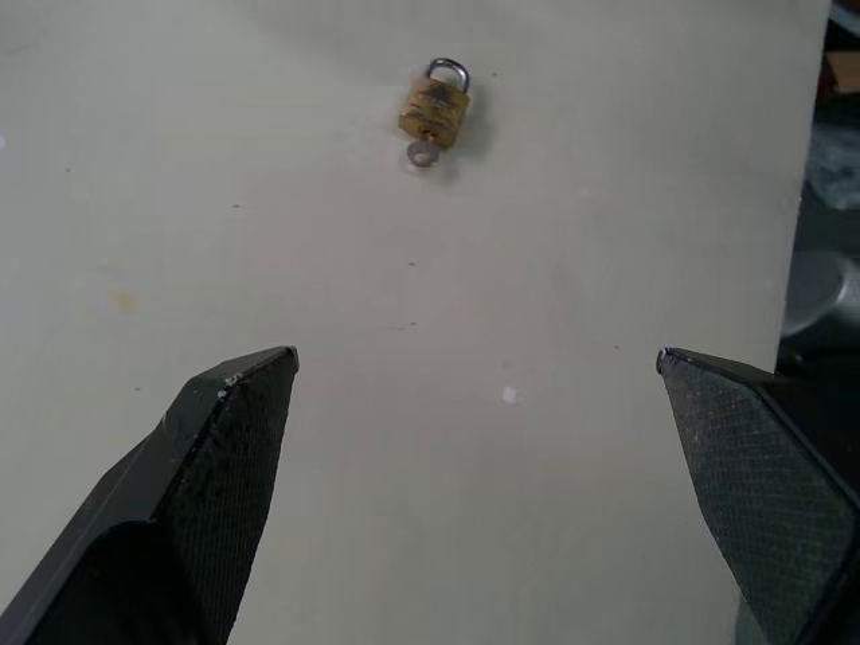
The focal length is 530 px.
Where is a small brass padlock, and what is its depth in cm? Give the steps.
Pixel: (434, 110)
Endpoints: (407, 102), (461, 124)
Apparent span = √((461 − 407)² + (124 − 102)²) = 58 px
Real span ≈ 2.2 cm
Depth = focal length × real span ÷ apparent span = 530 × 2.2 ÷ 58 = 20.1 cm
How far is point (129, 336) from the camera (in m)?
0.154
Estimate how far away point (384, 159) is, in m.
0.195
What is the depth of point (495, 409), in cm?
16.6
